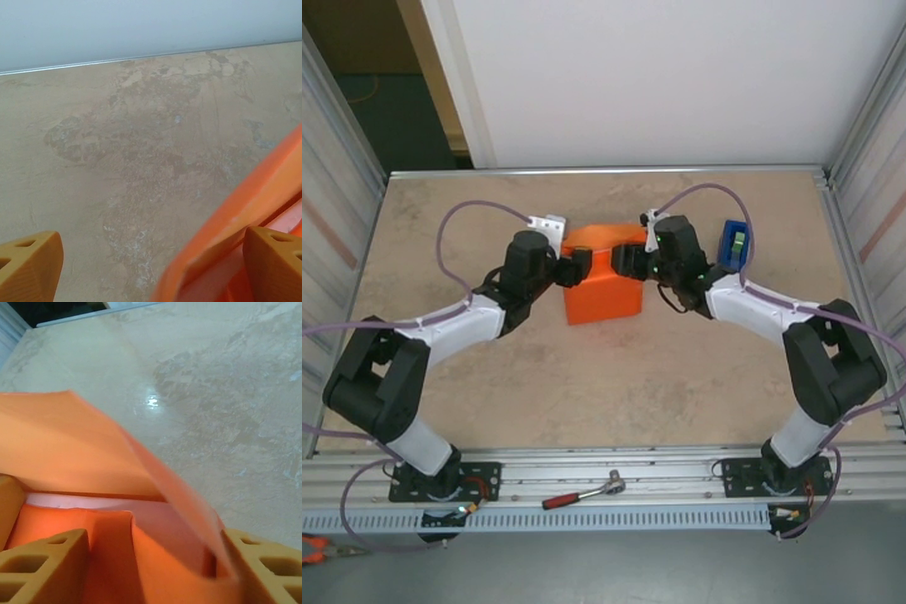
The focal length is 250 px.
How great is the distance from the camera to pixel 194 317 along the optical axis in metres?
0.363

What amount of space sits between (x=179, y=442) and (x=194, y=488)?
0.191ft

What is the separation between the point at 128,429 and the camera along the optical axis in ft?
1.057

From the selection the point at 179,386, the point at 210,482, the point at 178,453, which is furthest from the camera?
the point at 179,386

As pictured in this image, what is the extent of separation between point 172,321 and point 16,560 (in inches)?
15.58

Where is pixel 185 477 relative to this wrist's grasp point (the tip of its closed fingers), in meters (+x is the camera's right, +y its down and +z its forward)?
(0.034, -0.008, 0.162)

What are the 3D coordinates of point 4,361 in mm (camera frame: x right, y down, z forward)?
(-372, -233, 627)

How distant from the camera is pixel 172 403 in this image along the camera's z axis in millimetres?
308

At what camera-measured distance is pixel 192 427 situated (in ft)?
0.917

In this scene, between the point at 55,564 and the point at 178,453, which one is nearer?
the point at 55,564

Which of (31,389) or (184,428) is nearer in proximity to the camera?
(184,428)

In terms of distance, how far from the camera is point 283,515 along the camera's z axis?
202 mm

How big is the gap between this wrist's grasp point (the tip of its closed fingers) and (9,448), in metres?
0.070

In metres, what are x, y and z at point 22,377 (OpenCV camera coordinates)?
(-0.272, -0.161, 0.525)

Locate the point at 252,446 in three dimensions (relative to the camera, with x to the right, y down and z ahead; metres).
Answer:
(0.099, -0.006, 0.239)

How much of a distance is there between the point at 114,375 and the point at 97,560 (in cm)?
33.8

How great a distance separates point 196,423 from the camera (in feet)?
0.918

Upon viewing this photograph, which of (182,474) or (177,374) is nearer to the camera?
(182,474)

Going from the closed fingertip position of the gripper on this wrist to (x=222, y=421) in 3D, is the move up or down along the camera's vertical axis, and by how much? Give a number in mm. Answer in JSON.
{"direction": "up", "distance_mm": 67}

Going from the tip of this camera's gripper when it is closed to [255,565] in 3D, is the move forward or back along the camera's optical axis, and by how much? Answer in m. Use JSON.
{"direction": "back", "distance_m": 0.029}

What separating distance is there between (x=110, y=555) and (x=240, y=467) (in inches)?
7.06

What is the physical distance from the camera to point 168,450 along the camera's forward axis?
0.918 ft

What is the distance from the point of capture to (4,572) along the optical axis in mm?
66

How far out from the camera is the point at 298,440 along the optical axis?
22.3 centimetres

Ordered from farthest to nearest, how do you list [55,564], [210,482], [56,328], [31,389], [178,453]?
[56,328], [31,389], [178,453], [210,482], [55,564]

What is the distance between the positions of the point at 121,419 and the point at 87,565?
0.262 metres

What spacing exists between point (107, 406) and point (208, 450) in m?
0.174
